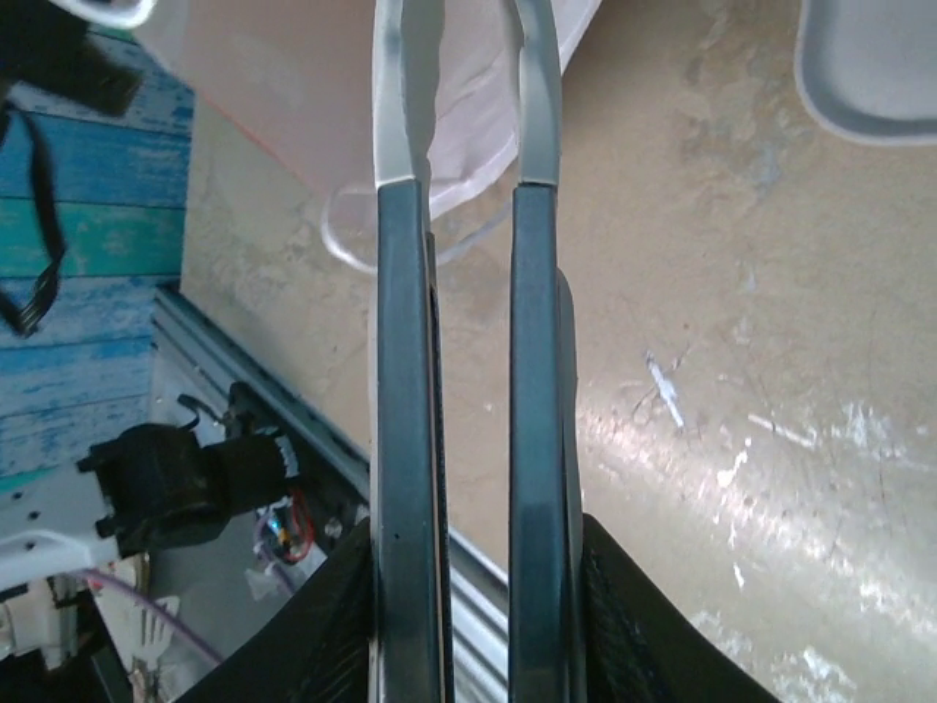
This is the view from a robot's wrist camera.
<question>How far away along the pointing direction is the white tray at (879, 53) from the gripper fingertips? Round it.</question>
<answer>roughly 16 centimeters</answer>
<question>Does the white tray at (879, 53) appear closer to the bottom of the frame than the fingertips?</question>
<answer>no</answer>
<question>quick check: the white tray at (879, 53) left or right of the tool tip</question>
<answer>right</answer>
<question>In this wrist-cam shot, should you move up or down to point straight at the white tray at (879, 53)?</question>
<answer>up</answer>
